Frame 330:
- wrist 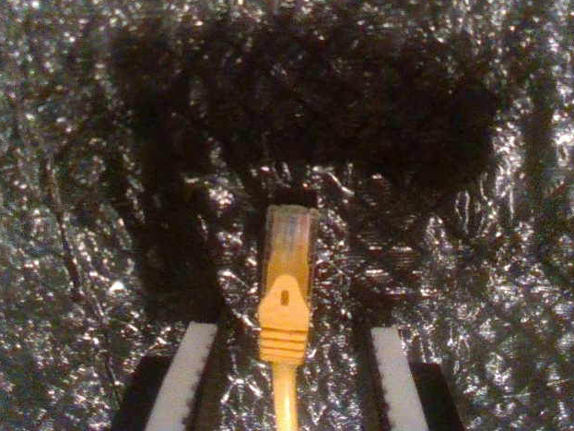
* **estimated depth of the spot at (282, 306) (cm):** 12.2
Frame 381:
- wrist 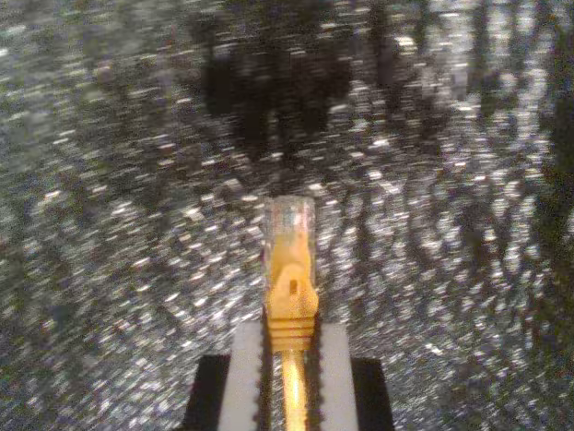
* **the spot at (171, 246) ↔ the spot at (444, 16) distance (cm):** 11.2
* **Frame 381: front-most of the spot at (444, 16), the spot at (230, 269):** spot at (444, 16)
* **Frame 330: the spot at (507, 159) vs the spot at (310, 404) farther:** spot at (310, 404)
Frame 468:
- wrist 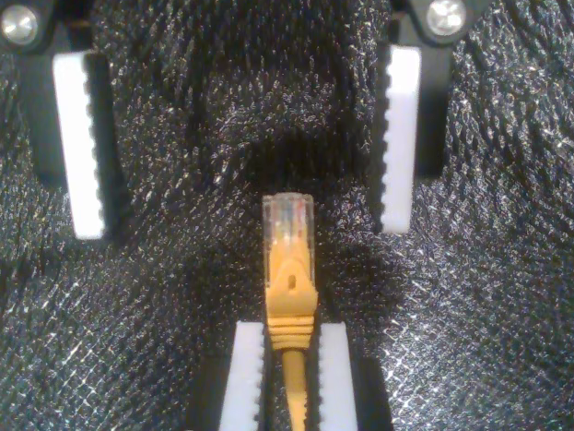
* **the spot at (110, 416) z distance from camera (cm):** 36.1
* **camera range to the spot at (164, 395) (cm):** 35.9
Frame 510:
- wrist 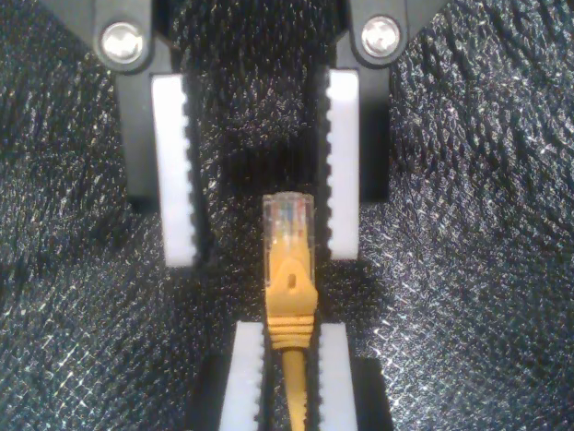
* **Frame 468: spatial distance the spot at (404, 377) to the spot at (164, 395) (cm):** 15.1
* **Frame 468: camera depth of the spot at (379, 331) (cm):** 35.0
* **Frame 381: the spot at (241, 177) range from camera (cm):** 18.0
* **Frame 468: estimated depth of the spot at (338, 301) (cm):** 35.4
